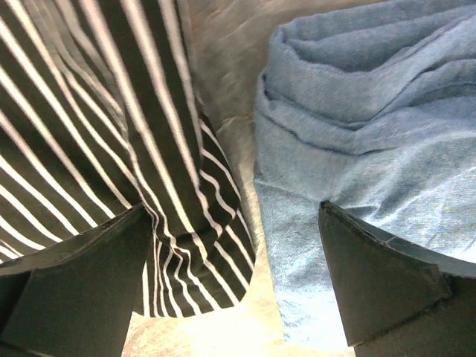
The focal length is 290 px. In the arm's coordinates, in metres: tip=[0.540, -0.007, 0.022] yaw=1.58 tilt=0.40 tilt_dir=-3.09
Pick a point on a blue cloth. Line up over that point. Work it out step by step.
Blue cloth: pixel (366, 102)
Spot straight below the gripper: (234, 212)
Offset right in the picture: about 0.053 m
Offset up in the picture: about 0.059 m
Picture right, in the arm's axes = (cos(yaw), sin(yaw)) = (cos(1.58), sin(1.58)) = (-0.009, 1.000)
Picture up, in the arm's axes = (-sin(yaw), cos(yaw)) = (-1.000, -0.009)
Move = offset right * picture right + offset up * picture up = 0.053 * (-0.009, 1.000) + 0.059 * (-1.000, -0.009) = (-0.059, 0.052) m
Target = tip + move = (0.540, -0.007) + (-0.059, 0.052) = (0.481, 0.045) m
Distance to move = sqrt((-0.059)^2 + 0.052^2) = 0.079 m
Lined up before moving (within 0.02 m)? 0.079 >= 0.02, so no
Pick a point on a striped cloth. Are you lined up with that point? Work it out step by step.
Striped cloth: pixel (105, 133)
Spot straight below the gripper: (234, 212)
Offset right in the picture: about -0.057 m
Offset up in the picture: about 0.043 m
Picture right, in the arm's axes = (cos(yaw), sin(yaw)) = (cos(1.58), sin(1.58)) = (-0.009, 1.000)
Picture up, in the arm's axes = (-sin(yaw), cos(yaw)) = (-1.000, -0.009)
Move = offset right * picture right + offset up * picture up = -0.057 * (-0.009, 1.000) + 0.043 * (-1.000, -0.009) = (-0.042, -0.057) m
Target = tip + move = (0.540, -0.007) + (-0.042, -0.057) = (0.498, -0.064) m
Distance to move = sqrt((-0.042)^2 + (-0.057)^2) = 0.071 m
Lined up (within 0.02 m)? 0.071 >= 0.02, so no
